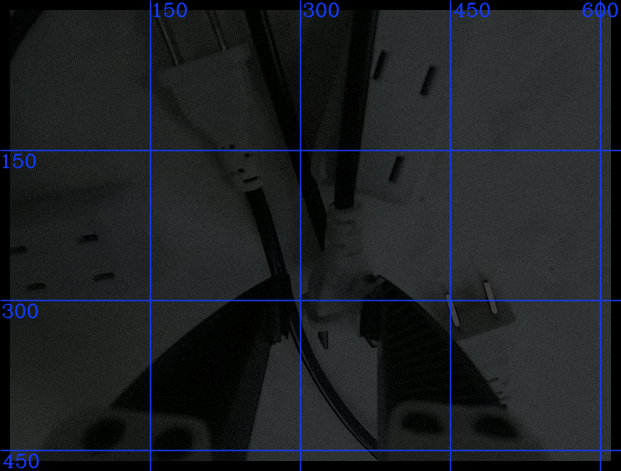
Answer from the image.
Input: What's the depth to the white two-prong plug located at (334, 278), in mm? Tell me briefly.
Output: 119 millimetres, roughly.
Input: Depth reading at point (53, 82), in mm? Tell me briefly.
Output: Close to 120 millimetres.
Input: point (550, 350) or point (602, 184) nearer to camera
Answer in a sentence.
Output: The closer one is point (602, 184).
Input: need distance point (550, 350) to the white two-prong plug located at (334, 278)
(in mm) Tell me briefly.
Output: 91 millimetres
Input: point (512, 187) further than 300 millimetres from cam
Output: Nope.
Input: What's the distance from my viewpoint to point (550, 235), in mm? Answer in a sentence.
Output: The depth is 136 millimetres.
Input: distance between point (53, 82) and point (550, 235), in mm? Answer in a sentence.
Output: It comes to 156 millimetres.
